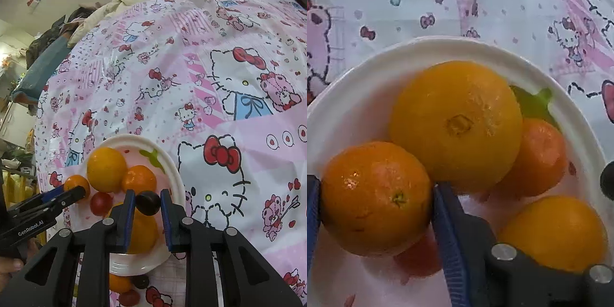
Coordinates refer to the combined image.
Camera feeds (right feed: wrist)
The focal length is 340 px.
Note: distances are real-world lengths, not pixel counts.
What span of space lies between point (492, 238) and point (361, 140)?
0.088 meters

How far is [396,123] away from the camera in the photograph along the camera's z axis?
0.144 meters

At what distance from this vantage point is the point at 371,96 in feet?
0.508

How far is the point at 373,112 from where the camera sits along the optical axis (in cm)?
15.7

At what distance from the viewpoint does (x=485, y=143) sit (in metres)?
0.141

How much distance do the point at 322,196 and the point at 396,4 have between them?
0.403 ft

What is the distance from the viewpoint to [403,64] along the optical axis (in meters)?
0.162

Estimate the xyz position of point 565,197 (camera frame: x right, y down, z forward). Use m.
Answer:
(0.055, 0.023, 0.167)

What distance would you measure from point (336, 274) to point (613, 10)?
0.995 ft

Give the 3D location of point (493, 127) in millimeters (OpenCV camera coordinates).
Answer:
(14, -11, 142)

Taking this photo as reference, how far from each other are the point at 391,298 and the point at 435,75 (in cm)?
11.0

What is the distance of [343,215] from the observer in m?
0.104

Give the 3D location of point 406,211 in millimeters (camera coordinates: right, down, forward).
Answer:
(-17, 19, 109)

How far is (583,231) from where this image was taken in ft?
0.505

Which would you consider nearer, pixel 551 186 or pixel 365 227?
pixel 365 227

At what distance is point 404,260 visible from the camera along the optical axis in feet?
0.487

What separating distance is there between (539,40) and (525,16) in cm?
2.0

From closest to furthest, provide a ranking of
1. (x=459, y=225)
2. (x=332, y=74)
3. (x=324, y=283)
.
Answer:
1. (x=459, y=225)
2. (x=324, y=283)
3. (x=332, y=74)

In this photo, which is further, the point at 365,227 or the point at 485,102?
the point at 485,102

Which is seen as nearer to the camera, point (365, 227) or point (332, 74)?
point (365, 227)

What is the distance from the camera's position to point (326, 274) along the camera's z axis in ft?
0.449

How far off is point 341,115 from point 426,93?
41 mm

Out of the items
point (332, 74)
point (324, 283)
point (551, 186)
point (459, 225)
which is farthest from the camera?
point (551, 186)
